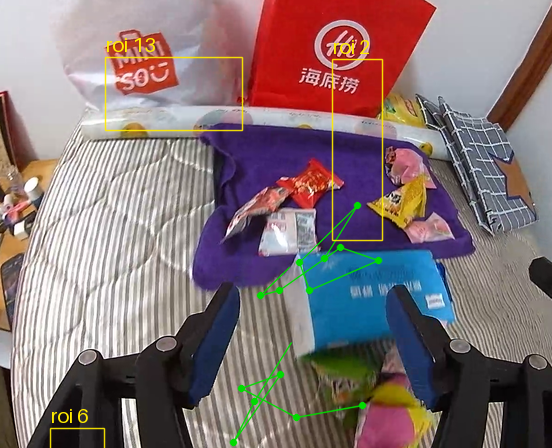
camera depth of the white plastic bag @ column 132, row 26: 0.246 m.
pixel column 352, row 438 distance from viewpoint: 0.203 m.
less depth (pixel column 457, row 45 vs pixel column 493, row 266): Pixel column 493, row 266.
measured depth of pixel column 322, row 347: 0.205 m.
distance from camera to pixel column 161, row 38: 0.271 m.
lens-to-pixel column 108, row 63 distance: 0.288 m.
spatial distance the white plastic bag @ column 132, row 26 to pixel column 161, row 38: 0.042 m.
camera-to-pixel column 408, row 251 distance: 0.273 m.
